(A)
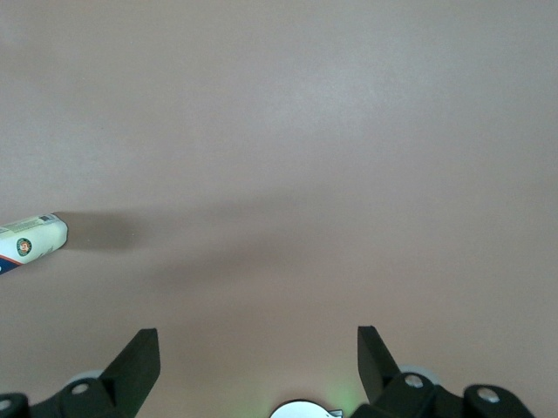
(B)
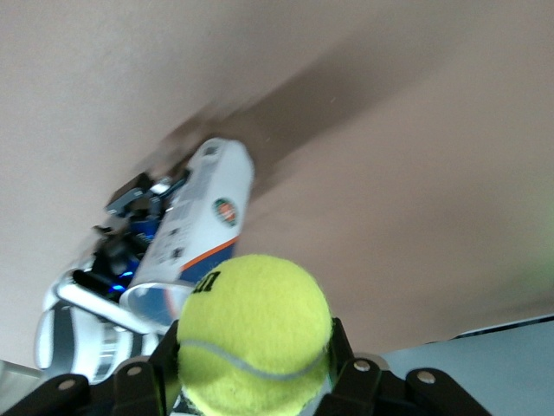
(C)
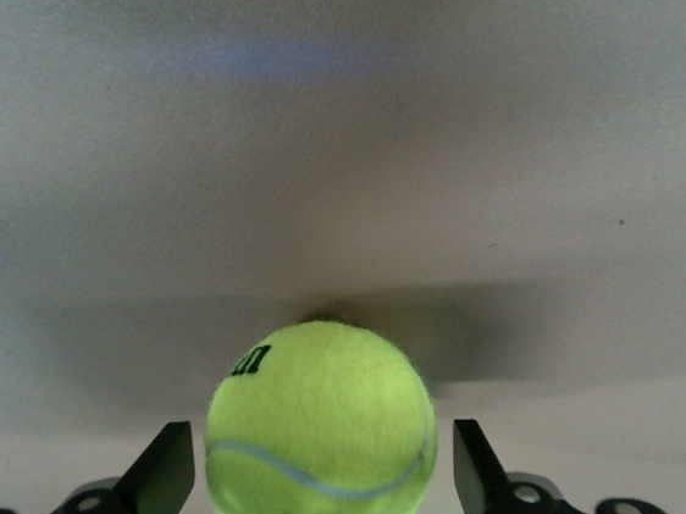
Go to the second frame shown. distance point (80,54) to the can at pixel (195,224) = 9.0 inches
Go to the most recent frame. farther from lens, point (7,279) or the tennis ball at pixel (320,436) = point (7,279)
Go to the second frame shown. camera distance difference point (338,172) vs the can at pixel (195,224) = 6.1 inches
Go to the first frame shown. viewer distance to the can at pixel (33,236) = 21.7 inches
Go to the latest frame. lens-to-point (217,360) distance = 6.9 inches
